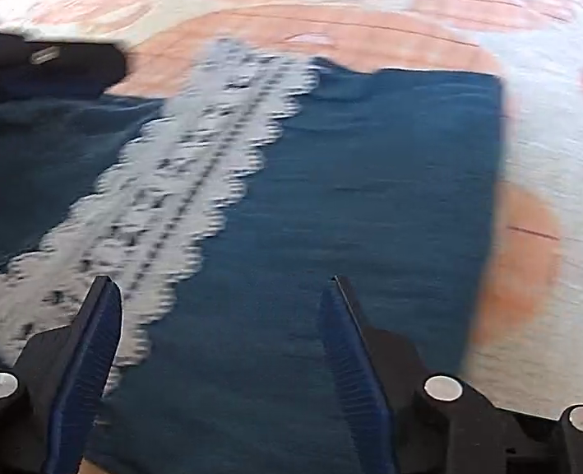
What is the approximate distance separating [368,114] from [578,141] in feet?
0.373

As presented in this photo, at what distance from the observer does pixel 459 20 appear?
344 mm

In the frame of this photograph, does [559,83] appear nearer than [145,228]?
No

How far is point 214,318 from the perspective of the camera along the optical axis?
0.601ft

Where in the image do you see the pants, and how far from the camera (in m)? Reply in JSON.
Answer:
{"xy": [299, 204], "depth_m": 0.216}

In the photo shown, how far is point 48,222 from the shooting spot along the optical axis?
0.227 metres

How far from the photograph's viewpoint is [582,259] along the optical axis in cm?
17.9

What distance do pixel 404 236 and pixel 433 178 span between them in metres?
0.036

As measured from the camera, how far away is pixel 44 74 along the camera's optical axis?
0.545ft

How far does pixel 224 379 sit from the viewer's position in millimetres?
166

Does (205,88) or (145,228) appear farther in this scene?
(205,88)

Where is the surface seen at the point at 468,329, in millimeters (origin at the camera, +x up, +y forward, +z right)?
(-32, 163, 60)

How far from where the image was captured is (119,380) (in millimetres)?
170

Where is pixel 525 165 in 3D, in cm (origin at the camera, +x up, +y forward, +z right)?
(3.0, 22.2, 11.3)

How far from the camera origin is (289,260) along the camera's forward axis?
196mm

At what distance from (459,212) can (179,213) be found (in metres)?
0.120

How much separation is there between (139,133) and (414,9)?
24.6 centimetres

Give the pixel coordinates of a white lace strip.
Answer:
[151,179]
